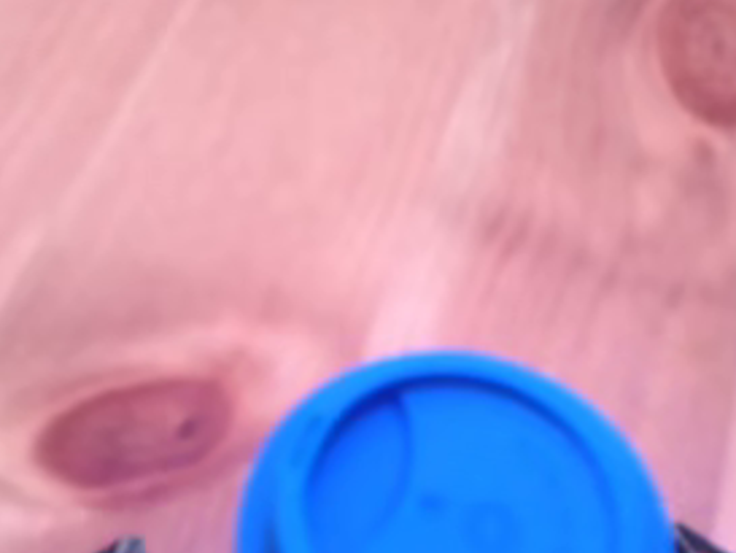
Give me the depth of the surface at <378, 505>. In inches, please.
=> About 3.9 in.
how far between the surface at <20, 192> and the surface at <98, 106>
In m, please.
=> About 0.019 m.
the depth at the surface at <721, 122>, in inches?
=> About 7.2 in.
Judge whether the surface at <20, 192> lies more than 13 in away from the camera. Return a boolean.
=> False
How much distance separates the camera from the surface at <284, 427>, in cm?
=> About 10.4 cm.
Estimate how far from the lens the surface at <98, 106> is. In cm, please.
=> About 17.7 cm.
